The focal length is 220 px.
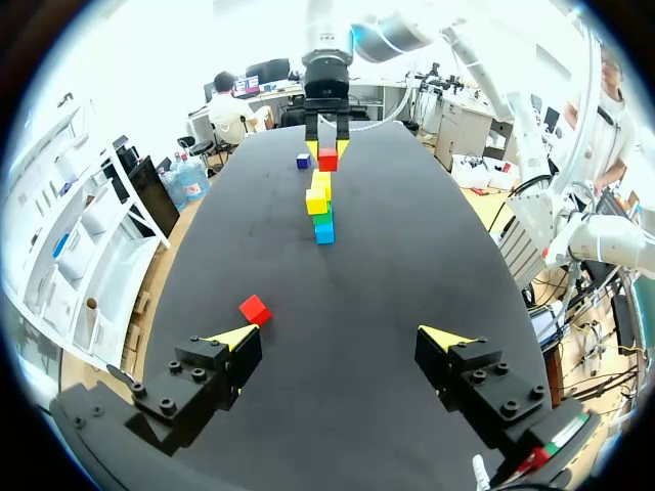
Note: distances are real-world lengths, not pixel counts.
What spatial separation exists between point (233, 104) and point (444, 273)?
7.192 ft

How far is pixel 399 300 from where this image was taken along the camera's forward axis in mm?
305

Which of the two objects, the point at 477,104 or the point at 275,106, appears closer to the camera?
the point at 477,104

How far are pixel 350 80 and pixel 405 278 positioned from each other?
274.6 cm

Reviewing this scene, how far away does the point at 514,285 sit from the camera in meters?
0.298

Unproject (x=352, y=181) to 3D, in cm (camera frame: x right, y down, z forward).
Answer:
(3.7, -16.7, 50.3)

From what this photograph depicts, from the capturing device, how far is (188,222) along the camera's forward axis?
64.39 inches

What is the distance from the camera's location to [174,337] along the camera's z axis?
264 millimetres

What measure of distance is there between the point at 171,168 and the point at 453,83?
3064 millimetres

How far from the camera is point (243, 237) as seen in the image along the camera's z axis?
39.9 centimetres

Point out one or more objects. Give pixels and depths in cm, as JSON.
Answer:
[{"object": "loose red cube", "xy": [254, 310], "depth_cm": 27.5}, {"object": "pyramid", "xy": [322, 210], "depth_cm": 33.4}]

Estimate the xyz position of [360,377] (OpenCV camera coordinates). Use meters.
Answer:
(0.029, 0.161, 0.237)

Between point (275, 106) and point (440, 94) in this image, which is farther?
point (275, 106)

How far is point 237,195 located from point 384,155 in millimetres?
430

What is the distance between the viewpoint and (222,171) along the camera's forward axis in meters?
0.596

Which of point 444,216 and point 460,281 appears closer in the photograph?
point 460,281

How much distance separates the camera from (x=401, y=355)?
0.829ft

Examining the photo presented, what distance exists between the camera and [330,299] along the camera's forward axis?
313mm
